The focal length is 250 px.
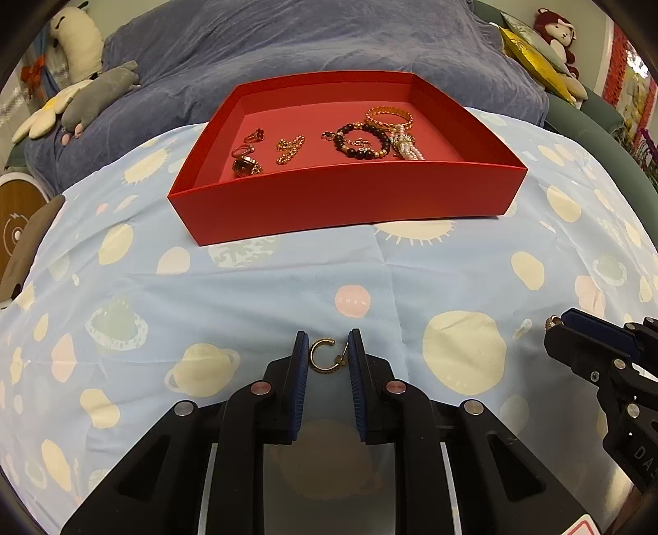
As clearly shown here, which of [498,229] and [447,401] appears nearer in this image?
[447,401]

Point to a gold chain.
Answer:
[290,148]

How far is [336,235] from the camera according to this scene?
0.164 m

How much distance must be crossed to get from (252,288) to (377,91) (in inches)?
12.23

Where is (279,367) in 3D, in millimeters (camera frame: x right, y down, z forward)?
(-20, 35, 93)

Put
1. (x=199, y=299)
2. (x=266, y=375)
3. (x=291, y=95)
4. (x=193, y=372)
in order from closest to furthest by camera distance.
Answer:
(x=266, y=375) → (x=193, y=372) → (x=199, y=299) → (x=291, y=95)

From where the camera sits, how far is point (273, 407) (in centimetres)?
7.3

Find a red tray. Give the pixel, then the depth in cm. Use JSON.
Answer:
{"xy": [350, 197], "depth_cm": 14.6}

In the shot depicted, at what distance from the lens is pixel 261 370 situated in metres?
0.119

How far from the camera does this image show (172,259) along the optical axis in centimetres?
15.8

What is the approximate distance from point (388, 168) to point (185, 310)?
14.5cm

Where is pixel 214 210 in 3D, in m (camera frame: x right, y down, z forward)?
(-0.070, -0.040, 0.139)

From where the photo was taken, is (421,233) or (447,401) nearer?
(447,401)

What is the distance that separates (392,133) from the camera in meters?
0.226

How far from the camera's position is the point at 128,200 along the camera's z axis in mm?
204

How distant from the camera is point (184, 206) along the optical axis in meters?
0.132

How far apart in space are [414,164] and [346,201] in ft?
0.152

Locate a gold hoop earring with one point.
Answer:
(323, 356)

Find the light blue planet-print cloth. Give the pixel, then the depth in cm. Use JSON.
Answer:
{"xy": [246, 288], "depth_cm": 14.5}

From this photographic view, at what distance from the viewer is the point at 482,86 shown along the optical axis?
590 mm

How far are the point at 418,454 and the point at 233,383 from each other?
0.097 meters

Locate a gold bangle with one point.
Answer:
(389, 117)

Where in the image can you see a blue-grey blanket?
[329, 41]
